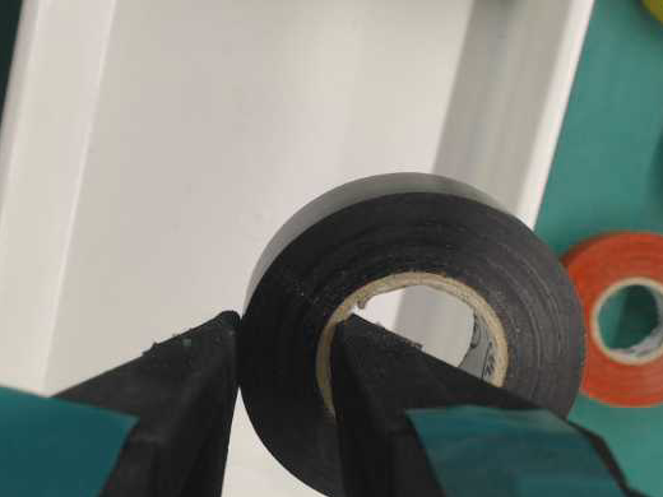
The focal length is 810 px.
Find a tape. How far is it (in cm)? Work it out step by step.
Location: (641, 375)
Edge pixels: (627, 232), (627, 405)
Apparent size = 405 − 232 = 173 px
True size ≈ 7.4 cm
Depth = focal length × true size / apparent size = 810 × 7.4 / 173 = 34.6 cm
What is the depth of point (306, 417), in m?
0.152
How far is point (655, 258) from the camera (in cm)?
34.1
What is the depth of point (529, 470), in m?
0.081
